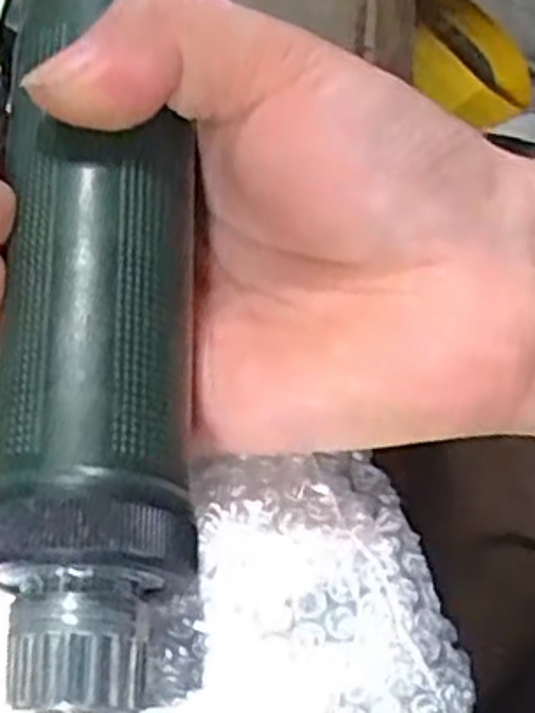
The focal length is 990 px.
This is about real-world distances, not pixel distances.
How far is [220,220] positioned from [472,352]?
64 millimetres

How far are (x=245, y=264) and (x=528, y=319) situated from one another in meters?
0.061

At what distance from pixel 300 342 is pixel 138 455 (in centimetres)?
4.7

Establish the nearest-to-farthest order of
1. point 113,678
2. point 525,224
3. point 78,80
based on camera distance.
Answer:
1. point 113,678
2. point 78,80
3. point 525,224

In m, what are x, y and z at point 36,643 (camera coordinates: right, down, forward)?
(-0.039, 0.049, 0.163)

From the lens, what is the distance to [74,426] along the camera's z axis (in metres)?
0.171

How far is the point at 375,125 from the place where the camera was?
0.195m

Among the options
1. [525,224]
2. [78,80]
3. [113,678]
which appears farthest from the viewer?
[525,224]

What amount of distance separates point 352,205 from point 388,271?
15 millimetres

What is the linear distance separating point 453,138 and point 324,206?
0.028m

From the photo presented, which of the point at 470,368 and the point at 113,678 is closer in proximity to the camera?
the point at 113,678

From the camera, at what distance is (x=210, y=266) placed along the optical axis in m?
0.225

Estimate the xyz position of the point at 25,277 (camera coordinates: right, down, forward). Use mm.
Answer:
(-46, -15, 186)

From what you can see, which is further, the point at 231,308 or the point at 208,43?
the point at 231,308

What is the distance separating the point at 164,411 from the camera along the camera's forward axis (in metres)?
0.182

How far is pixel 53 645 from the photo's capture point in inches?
6.41

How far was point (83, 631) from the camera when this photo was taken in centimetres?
16.4

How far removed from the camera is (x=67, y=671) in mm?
161

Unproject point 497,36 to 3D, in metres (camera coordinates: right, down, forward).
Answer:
(0.220, -0.306, 0.998)

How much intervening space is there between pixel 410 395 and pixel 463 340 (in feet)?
0.049

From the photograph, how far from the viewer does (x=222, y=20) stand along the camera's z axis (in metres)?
0.192

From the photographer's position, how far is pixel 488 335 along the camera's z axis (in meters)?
0.199
